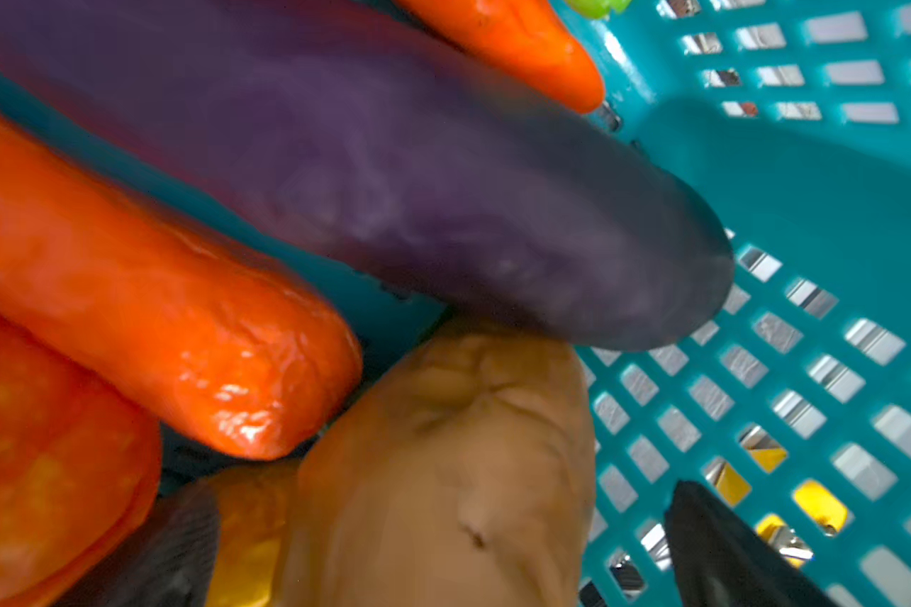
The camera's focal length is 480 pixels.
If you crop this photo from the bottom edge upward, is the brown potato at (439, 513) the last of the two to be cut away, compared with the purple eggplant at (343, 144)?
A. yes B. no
B.
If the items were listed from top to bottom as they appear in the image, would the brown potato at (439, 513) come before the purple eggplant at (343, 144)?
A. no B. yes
A.
